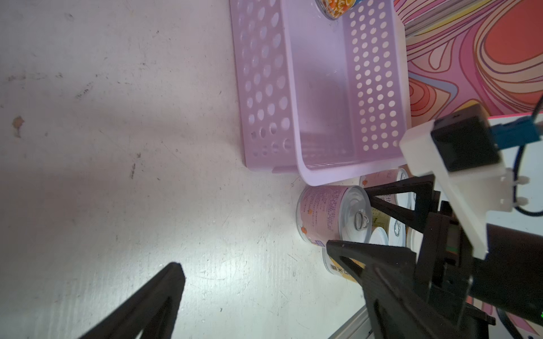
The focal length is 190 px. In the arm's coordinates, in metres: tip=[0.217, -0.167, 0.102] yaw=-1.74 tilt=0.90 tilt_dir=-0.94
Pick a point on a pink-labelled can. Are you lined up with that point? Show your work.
Pink-labelled can: pixel (319, 213)
Spot straight below the gripper: (203, 240)
Error right in the image ≈ 0.117 m
Error up in the image ≈ 0.015 m
Image right, in the arm's axes = (cos(yaw), sin(yaw)) = (cos(-1.74), sin(-1.74)) = (-0.168, -0.986)
Image up, in the arm's axes = (-sin(yaw), cos(yaw)) = (0.986, -0.168)
Move = error right × image right + error up × image up = 0.117 × (-0.168, -0.986) + 0.015 × (0.986, -0.168) = (-0.005, -0.118) m
New position = tip + move = (0.217, -0.167) + (-0.005, -0.118) = (0.212, -0.285) m
Length of the move = √((-0.005)² + (-0.118)²) = 0.118 m
Lined up (within 0.02 m)? 0.118 ≥ 0.02, so no
